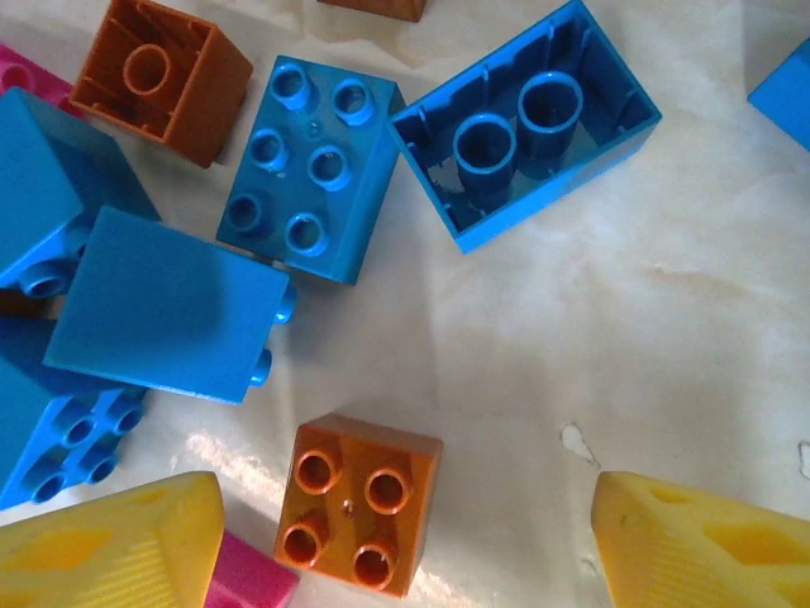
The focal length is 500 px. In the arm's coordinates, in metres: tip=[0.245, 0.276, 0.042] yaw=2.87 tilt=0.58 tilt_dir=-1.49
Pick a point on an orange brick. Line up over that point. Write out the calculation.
Orange brick: pixel (361, 506)
Spot straight below the gripper: (421, 480)
Offset right in the picture ≈ -0.014 m
Offset up in the picture ≈ -0.006 m
Picture right, in the arm's axes = (cos(yaw), sin(yaw)) = (cos(2.87), sin(2.87)) = (-0.963, 0.268)
Picture up, in the arm's axes = (-sin(yaw), cos(yaw)) = (-0.268, -0.963)
Move = offset right × picture right + offset up × picture up = -0.014 × (-0.963, 0.268) + (-0.006) × (-0.268, -0.963) = (0.015, 0.002) m
New position = tip + move = (0.245, 0.276) + (0.015, 0.002) = (0.260, 0.278) m
Distance to move = √(0.015² + 0.002²) = 0.015 m
Lined up to begin with (within 0.02 m)? 0.015 < 0.02, so yes
